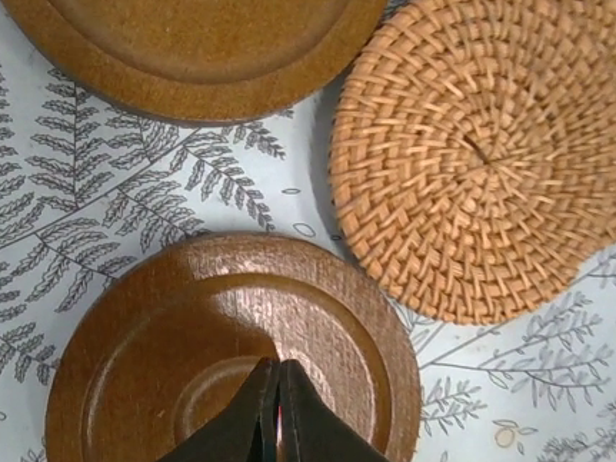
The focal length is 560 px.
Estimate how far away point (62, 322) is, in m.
0.152
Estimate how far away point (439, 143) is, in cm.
15.8
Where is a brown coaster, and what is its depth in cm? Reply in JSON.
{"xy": [180, 33], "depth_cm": 14.0}
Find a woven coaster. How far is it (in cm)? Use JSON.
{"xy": [476, 163], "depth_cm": 16.3}
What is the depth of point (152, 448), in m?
0.155
